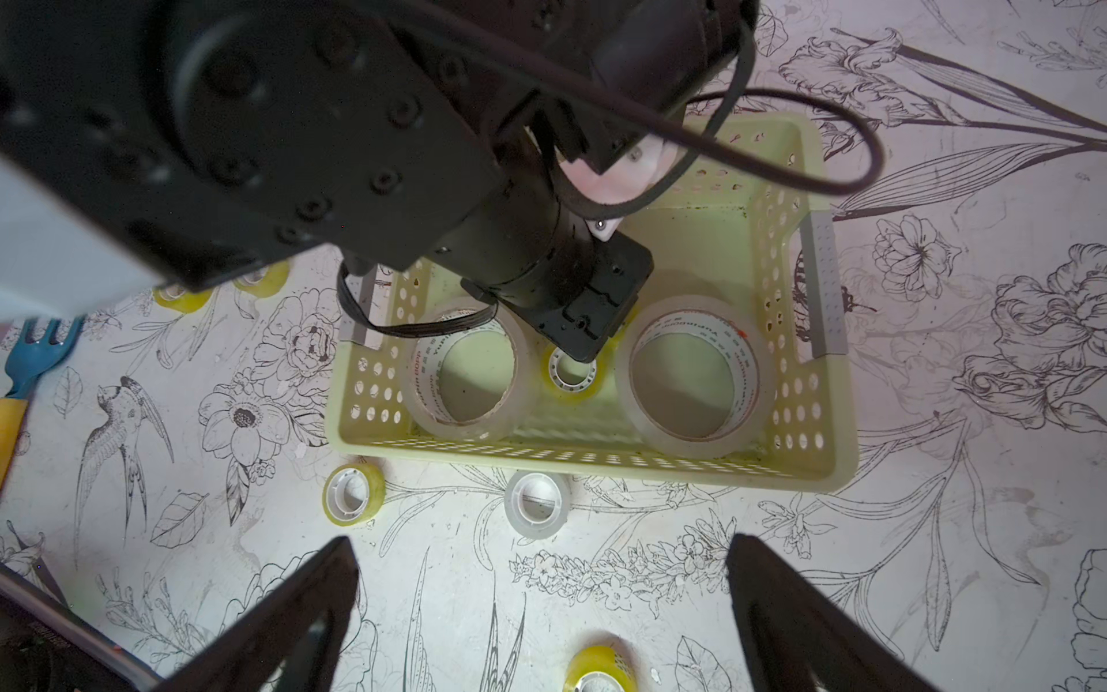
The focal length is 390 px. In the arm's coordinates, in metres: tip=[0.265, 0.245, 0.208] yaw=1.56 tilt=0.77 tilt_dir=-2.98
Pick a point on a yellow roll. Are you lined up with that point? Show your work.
Yellow roll: at (597, 666)
Where the gripper would land, going straight down: (590, 500)
Error right in the image ≈ 0.002 m
Error up in the image ≈ -0.091 m
Image right, in the arm's axes = (cos(yaw), sin(yaw)) = (cos(1.56), sin(1.56)) = (0.011, 1.000)
Image up, in the arm's axes = (-sin(yaw), cos(yaw)) = (-1.000, 0.011)
Move = error right · image right + error up · image up = 0.002 · (0.011, 1.000) + (-0.091) · (-1.000, 0.011) = (0.091, 0.001) m
Goal = tip + move = (0.265, 0.245) + (0.091, 0.001) = (0.356, 0.246) m
Length of the move = √(0.091² + 0.001²) = 0.091 m
Lined up (within 0.02 m)? 0.091 ≥ 0.02, so no
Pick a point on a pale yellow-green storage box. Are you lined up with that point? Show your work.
Pale yellow-green storage box: at (716, 229)
Where the gripper would land, going straight down: (590, 500)
Error right in the image ≈ 0.108 m
Error up in the image ≈ 0.196 m
Image right, in the arm's axes = (cos(yaw), sin(yaw)) = (cos(1.56), sin(1.56)) = (0.011, 1.000)
Image up, in the arm's axes = (-sin(yaw), cos(yaw)) = (-1.000, 0.011)
Move = error right · image right + error up · image up = 0.108 · (0.011, 1.000) + 0.196 · (-1.000, 0.011) = (-0.195, 0.110) m
Goal = tip + move = (0.265, 0.245) + (-0.195, 0.110) = (0.070, 0.355) m
Length of the move = √((-0.195)² + 0.110²) = 0.224 m
Lined up (within 0.02 m)? 0.224 ≥ 0.02, so no
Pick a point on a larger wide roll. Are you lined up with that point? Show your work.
Larger wide roll: at (697, 315)
Where the gripper would land, going straight down: (590, 500)
Error right in the image ≈ 0.078 m
Error up in the image ≈ 0.115 m
Image right, in the arm's axes = (cos(yaw), sin(yaw)) = (cos(1.56), sin(1.56)) = (0.011, 1.000)
Image up, in the arm's axes = (-sin(yaw), cos(yaw)) = (-1.000, 0.011)
Move = error right · image right + error up · image up = 0.078 · (0.011, 1.000) + 0.115 · (-1.000, 0.011) = (-0.114, 0.079) m
Goal = tip + move = (0.265, 0.245) + (-0.114, 0.079) = (0.151, 0.324) m
Length of the move = √((-0.114)² + 0.079²) = 0.139 m
Lined up (within 0.02 m)? 0.139 ≥ 0.02, so no
